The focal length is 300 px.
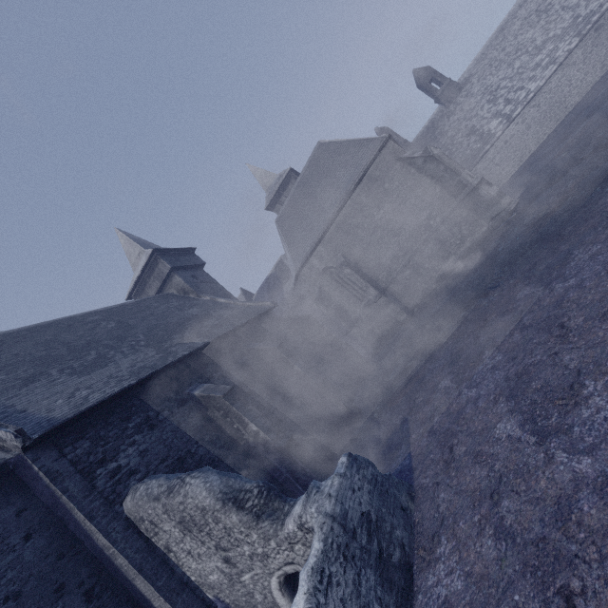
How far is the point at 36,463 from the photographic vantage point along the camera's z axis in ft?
21.7

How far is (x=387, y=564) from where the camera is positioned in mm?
4742

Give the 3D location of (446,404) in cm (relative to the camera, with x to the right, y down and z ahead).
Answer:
(365, 257, 780)

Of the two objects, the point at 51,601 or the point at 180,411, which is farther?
the point at 180,411

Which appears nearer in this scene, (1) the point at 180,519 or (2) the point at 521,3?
(1) the point at 180,519

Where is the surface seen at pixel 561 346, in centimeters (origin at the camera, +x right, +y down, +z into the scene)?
(482, 79, 568)

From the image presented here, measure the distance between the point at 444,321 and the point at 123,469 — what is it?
39.6 feet

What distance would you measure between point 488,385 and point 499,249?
29.4 ft

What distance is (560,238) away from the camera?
350 inches

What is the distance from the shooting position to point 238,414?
385 inches

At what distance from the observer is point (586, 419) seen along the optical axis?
423 centimetres

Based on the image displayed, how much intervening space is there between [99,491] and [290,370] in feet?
26.6

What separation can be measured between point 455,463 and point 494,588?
232 centimetres

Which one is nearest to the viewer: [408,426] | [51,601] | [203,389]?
[51,601]

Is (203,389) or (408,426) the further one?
(203,389)

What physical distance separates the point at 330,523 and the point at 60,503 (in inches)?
237

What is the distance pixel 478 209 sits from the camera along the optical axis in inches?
623

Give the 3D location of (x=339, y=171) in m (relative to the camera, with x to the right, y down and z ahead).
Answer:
(2.27, -8.44, 19.36)

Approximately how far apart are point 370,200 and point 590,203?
10743 millimetres

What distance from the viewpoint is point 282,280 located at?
2962 centimetres

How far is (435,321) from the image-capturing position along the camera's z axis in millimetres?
13820

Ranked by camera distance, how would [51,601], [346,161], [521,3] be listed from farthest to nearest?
1. [521,3]
2. [346,161]
3. [51,601]

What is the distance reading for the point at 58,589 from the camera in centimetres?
590
